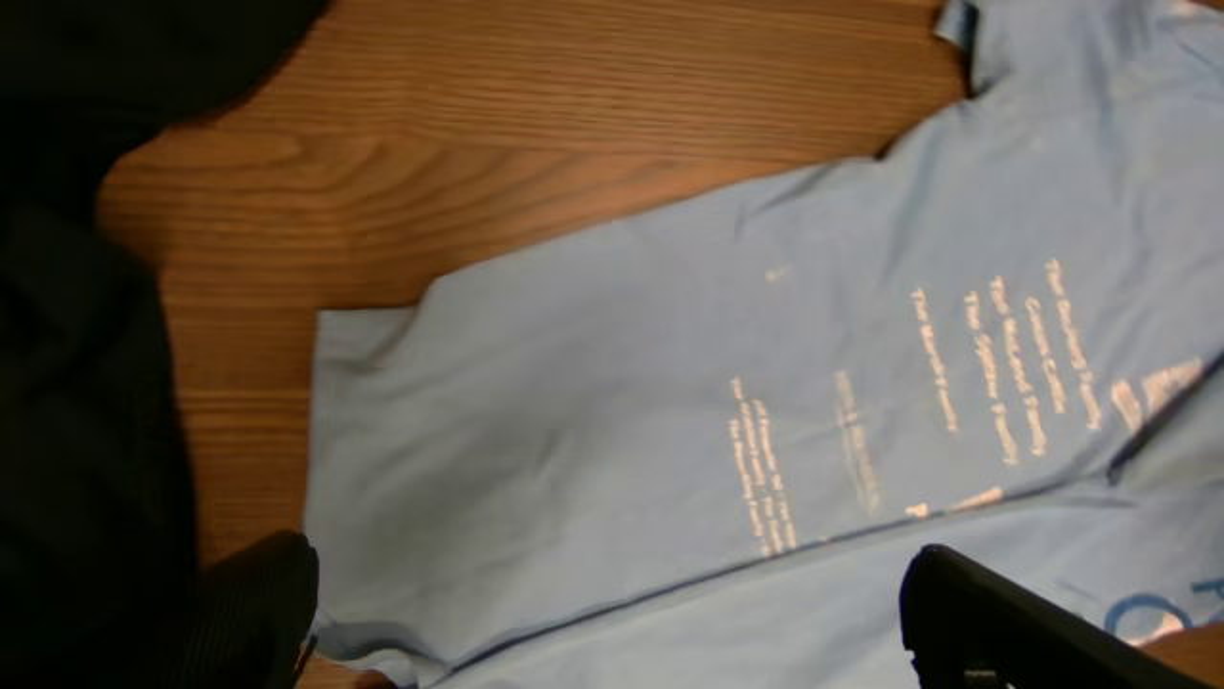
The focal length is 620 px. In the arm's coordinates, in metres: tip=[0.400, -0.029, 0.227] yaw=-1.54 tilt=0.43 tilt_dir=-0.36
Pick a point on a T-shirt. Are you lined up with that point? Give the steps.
T-shirt: at (827, 370)
Spot straight below the gripper: (534, 383)
Offset right in the picture ≈ 0.165 m
Offset up in the picture ≈ 0.006 m
Picture right, in the arm's axes = (cos(yaw), sin(yaw)) = (cos(-1.54), sin(-1.54)) = (0.031, -1.000)
Picture up, in the arm's axes = (-sin(yaw), cos(yaw)) = (1.000, 0.031)
Move = offset right × picture right + offset up × picture up = 0.165 × (0.031, -1.000) + 0.006 × (1.000, 0.031) = (0.011, -0.165) m
Goal = tip + move = (0.400, -0.029) + (0.011, -0.165) = (0.411, -0.194) m
Length of the move = √(0.011² + (-0.165)²) = 0.165 m
Lined up (within 0.02 m)? 0.165 ≥ 0.02, so no
